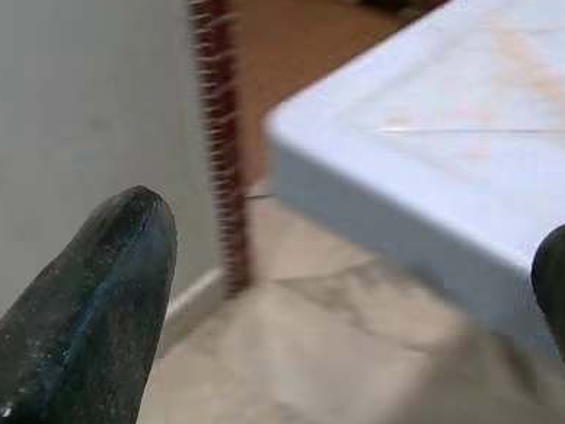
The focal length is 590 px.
**Compute the norm of the vector from the spot at <63, 346> to the spot at <222, 124>. Measure in m.**
Roughly 0.815 metres in a straight line.

**What's the depth of the spot at <303, 130> in this frame? Measure in m.**
Roughly 0.234 metres from the viewpoint.

**how far away is the spot at <222, 124> from the camera in this shot
Measure in m.**
0.862 metres, roughly.

